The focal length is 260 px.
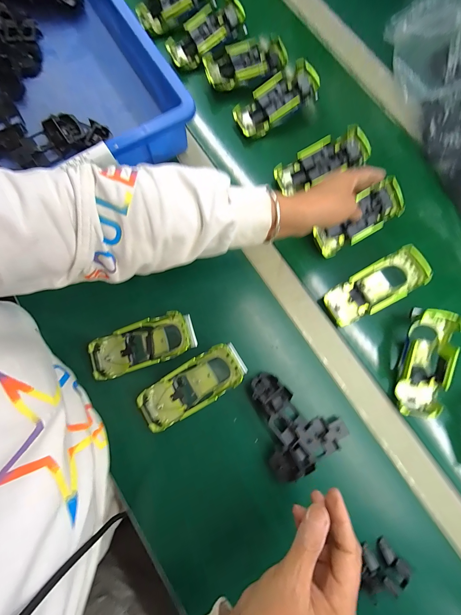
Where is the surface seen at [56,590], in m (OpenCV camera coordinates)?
(-0.121, 0.198, 0.182)

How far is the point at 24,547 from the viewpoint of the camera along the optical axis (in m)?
0.174

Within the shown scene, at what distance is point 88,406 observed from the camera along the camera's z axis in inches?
12.38

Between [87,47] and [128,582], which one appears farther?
[128,582]

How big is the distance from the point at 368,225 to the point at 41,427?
1.453 ft

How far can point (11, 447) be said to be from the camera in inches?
7.15

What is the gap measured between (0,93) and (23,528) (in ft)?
1.853

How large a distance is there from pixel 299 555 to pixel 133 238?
1.004ft

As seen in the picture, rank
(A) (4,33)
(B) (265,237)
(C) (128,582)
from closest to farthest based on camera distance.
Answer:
(B) (265,237)
(A) (4,33)
(C) (128,582)

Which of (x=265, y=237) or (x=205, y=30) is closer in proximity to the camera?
(x=265, y=237)

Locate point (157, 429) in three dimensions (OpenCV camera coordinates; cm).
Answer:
(-8.8, 14.8, 31.6)

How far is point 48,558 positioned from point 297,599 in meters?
0.185

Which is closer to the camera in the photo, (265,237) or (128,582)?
(265,237)

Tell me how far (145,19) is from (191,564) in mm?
850

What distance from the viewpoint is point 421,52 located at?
0.445 metres

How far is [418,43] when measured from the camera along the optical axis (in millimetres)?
438

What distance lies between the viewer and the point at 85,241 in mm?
219

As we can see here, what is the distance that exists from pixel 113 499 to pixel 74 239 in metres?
0.330

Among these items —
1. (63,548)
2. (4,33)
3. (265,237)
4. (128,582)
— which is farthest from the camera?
(128,582)

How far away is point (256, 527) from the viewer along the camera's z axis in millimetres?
341

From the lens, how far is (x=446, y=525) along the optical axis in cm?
31.7

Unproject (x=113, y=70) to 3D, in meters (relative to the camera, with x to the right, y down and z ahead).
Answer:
(-0.197, -0.398, 0.437)

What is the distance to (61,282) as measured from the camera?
245 mm
